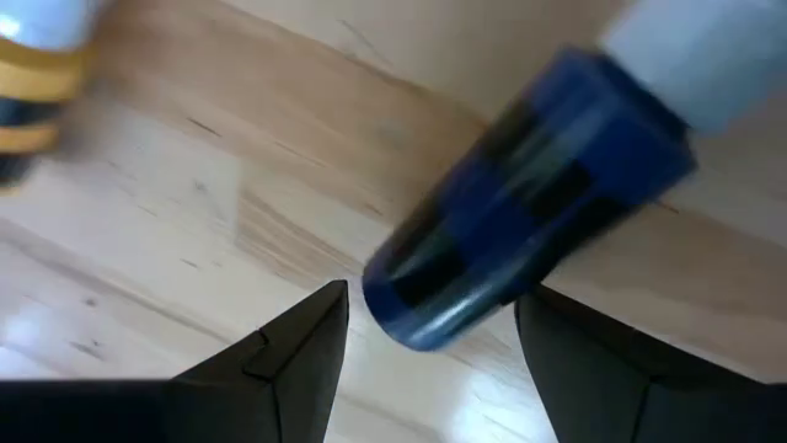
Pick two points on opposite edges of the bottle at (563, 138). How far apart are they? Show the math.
Physical size ≈ 3.1 cm
Edges: (527, 90), (623, 218)
Size in pixels = √((623 − 527)² + (218 − 90)²) = 160 px
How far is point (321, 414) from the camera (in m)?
0.083
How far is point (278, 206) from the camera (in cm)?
13.4
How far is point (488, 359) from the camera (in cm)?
14.5
